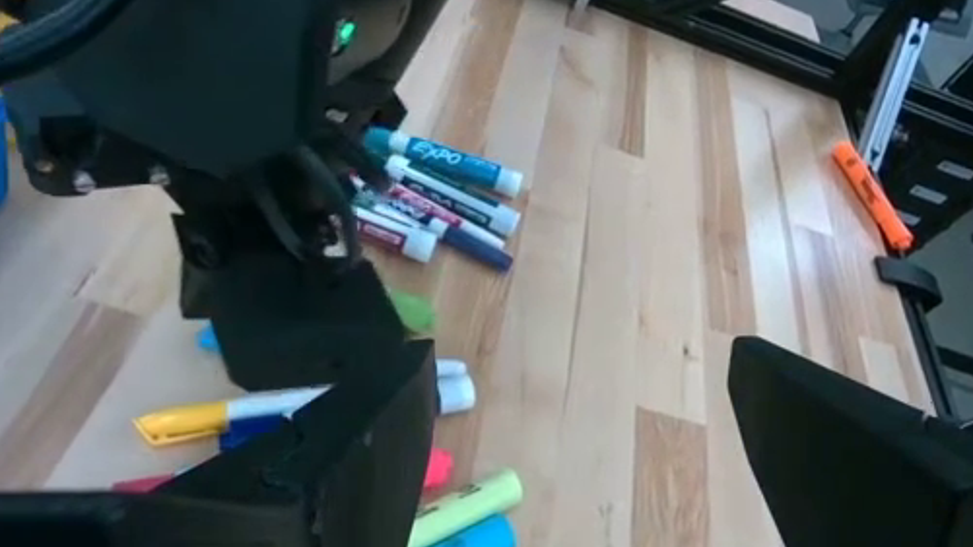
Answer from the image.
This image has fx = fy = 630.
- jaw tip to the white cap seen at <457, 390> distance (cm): 22.7
